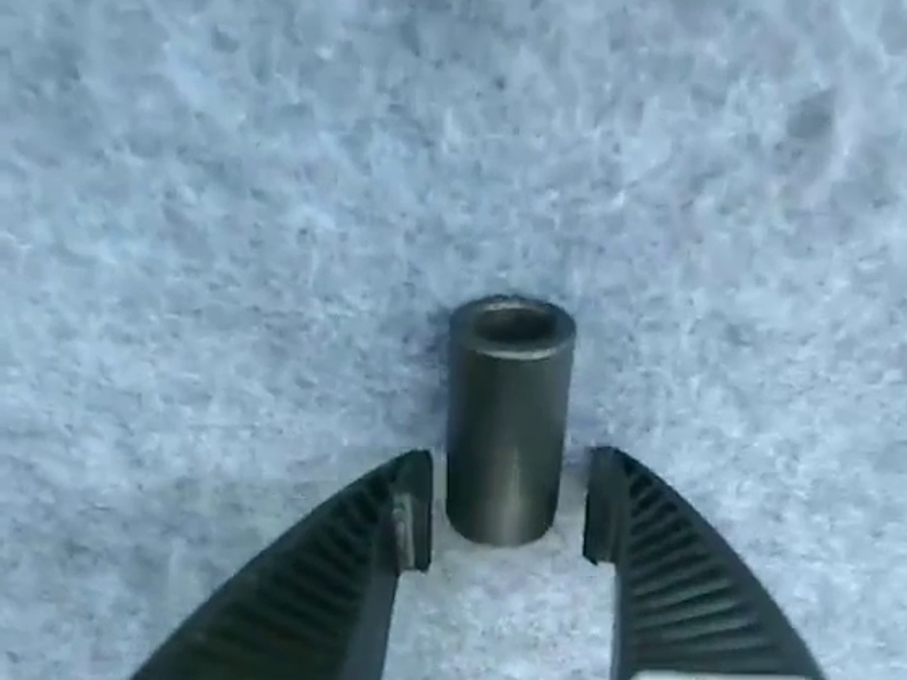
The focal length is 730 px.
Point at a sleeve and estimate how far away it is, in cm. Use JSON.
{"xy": [510, 416], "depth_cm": 10.4}
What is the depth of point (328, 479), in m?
0.126
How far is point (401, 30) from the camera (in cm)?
9.2
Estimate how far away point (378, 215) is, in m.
0.103
